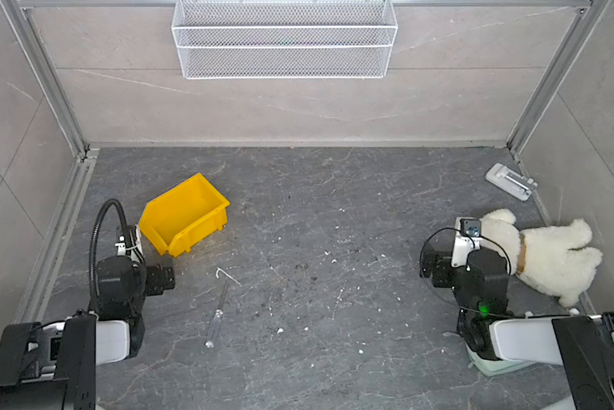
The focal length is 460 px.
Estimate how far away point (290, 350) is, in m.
0.884
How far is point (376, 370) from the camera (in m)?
0.860
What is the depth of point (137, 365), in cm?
86.9
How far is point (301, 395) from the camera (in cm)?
83.3
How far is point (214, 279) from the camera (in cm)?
98.0
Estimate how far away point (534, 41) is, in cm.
104.2
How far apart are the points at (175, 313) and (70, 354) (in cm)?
46.5
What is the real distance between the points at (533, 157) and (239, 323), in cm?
91.0
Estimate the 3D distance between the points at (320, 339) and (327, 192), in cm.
37.4
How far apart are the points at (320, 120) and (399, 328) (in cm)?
55.8
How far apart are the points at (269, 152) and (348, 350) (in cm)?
55.4
